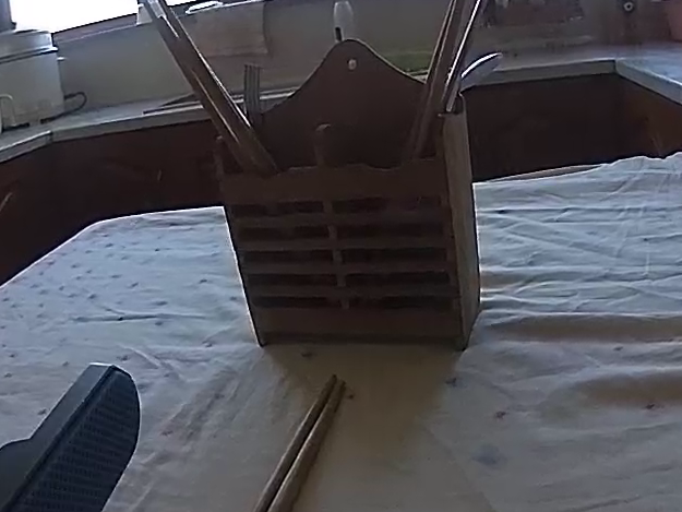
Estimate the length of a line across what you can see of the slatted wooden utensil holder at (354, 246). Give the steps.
Physical span ≈ 19.0 cm
Edges: (334, 47), (359, 339)
Span in pixels = √((359 − 334)² + (339 − 47)²) = 293 px
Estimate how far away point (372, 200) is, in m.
0.384
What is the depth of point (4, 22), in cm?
223.6
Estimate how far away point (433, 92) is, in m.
0.387
